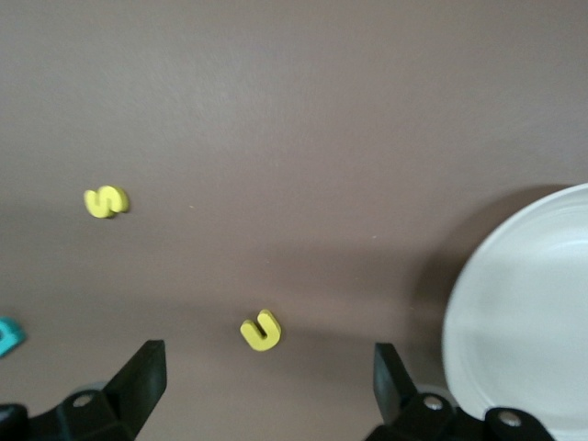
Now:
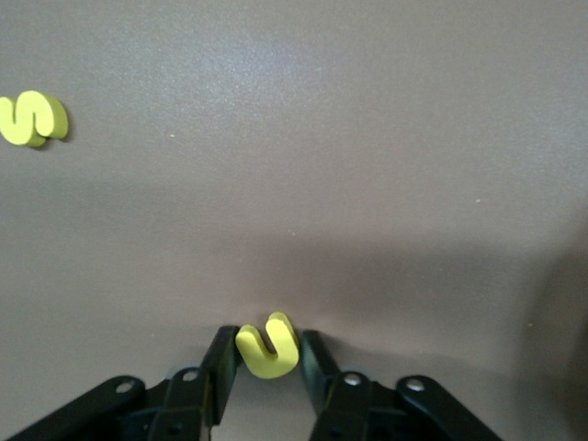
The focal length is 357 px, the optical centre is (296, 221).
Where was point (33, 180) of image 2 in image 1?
[107, 237]
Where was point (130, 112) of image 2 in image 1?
[164, 192]
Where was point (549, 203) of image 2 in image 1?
[416, 225]
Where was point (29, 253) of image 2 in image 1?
[108, 281]
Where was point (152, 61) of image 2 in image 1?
[176, 161]
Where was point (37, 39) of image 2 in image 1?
[105, 153]
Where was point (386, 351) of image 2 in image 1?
[332, 321]
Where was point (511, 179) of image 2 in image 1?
[393, 213]
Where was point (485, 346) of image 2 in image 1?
[390, 313]
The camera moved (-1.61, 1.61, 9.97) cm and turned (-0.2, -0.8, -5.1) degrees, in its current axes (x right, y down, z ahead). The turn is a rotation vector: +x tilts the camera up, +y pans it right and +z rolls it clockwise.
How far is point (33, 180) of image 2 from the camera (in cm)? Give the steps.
Match in image 1: (107, 237)
Lens distortion: small
Without the rotation = (107, 237) rotated by (0.2, 0.8, 5.1) degrees = (113, 219)
Disparity in x = 113 - 33 = 80 px
Pixels from centre = 113 - 296 = -183 px
Depth = (focal length * move right - pixels from centre * move ahead) / disparity = (357 * (-1.61) - (-183) * 9.97) / 80 = (-574.77 - (-1824.51)) / 80 = 1249.74 / 80 = 15.6 cm
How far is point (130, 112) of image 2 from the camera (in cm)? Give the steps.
Match in image 1: (164, 192)
Lens distortion: small
Without the rotation = (164, 192) rotated by (0.2, 0.8, 5.1) degrees = (173, 180)
Disparity in y = 180 - 112 = 68 px
Pixels from centre = 180 - 221 = -41 px
Depth = (focal length * move down - pixels from centre * move ahead) / disparity = (357 * 1.61 - (-41) * 9.97) / 68 = (574.77 - (-408.77)) / 68 = 983.54 / 68 = 14.5 cm
